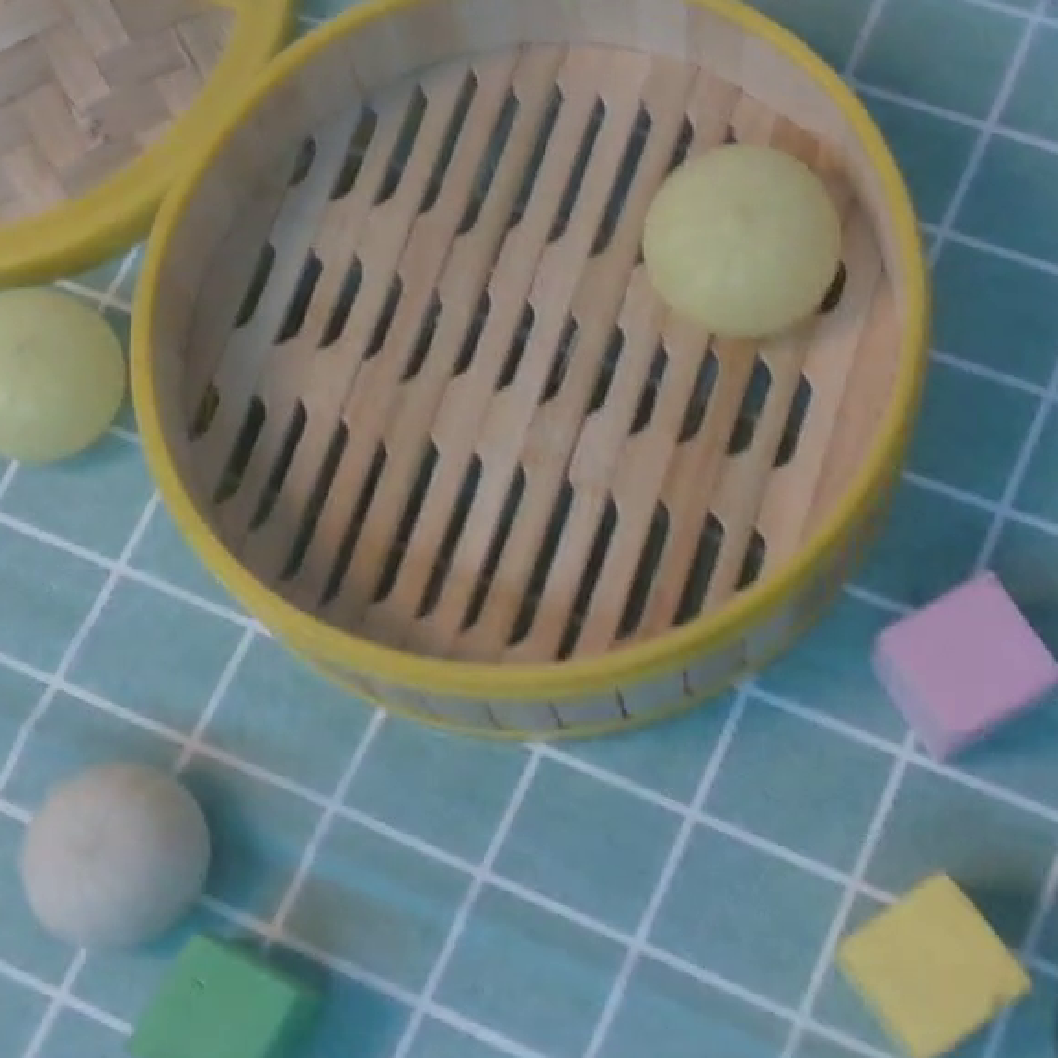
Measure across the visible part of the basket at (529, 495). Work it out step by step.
Physical size ≈ 21.5 cm
Opposite edges: (146, 268), (911, 421)
Apparent size = √((911 - 146)² + (421 - 268)²) = 780 px
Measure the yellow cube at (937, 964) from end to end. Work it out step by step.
Physical size ≈ 3.5 cm
Opposite edges: (875, 1012), (988, 927)
Apparent size = √((988 - 875)² + (1012 - 927)²) = 141 px
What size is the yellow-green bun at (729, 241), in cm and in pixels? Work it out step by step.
Physical size ≈ 5.2 cm
Opposite edges: (644, 241), (839, 241)
Apparent size = 839 - 644 = 195 px
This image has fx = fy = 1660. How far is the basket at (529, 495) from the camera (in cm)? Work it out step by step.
Distance from the camera = focal length · physical size / apparent size = 1660 · 21.5 / 780 = 45.8 cm
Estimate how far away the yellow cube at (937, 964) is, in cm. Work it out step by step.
Distance from the camera = focal length · physical size / apparent size = 1660 · 3.5 / 141 = 41.2 cm
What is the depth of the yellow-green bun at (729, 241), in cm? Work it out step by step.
Distance from the camera = focal length · physical size / apparent size = 1660 · 5.2 / 195 = 44.3 cm
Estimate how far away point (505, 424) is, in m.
0.474
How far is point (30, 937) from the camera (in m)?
0.479
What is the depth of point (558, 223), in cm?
49.4
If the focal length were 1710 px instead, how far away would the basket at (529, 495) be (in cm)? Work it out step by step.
Distance from the camera = focal length · physical size / apparent size = 1710 · 21.5 / 780 = 47.1 cm
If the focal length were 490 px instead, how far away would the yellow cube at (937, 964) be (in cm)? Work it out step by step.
Distance from the camera = focal length · physical size / apparent size = 490 · 3.5 / 141 = 12.2 cm
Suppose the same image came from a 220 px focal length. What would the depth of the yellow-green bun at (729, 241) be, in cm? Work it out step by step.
Distance from the camera = focal length · physical size / apparent size = 220 · 5.2 / 195 = 5.9 cm
